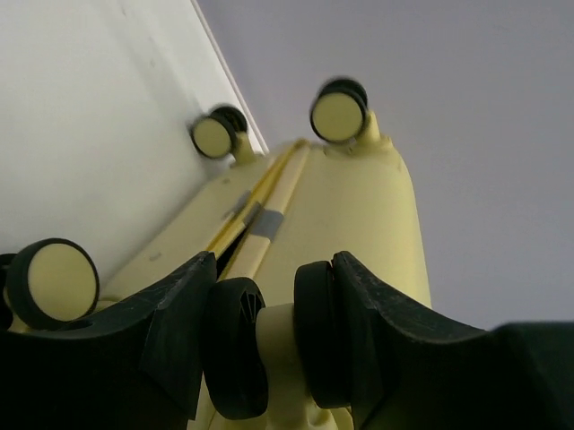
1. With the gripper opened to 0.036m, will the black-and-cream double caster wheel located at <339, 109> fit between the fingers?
no
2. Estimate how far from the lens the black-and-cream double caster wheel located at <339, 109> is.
approx. 33.2cm
